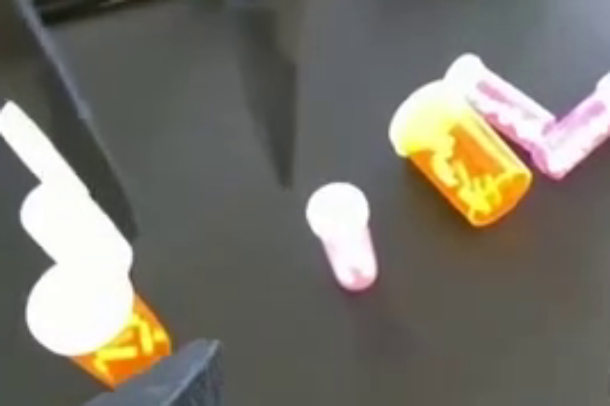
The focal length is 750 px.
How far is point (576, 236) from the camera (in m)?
0.378
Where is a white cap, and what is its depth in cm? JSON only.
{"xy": [78, 309], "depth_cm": 31.9}
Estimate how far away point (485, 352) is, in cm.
35.4
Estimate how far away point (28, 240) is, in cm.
42.6
